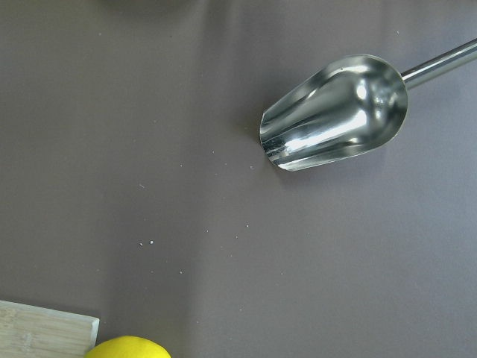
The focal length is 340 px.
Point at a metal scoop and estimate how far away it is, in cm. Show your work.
Position in the image: (335, 123)
Edges: (351, 56), (391, 139)
Apparent span = √((391 - 351)² + (139 - 56)²) = 92 px
Real span ≈ 9.2 cm
Depth = focal length · real span / apparent span = 340 · 9.2 / 92 = 34.0 cm
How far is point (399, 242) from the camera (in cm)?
37.2
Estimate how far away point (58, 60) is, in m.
0.380
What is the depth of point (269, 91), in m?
0.382
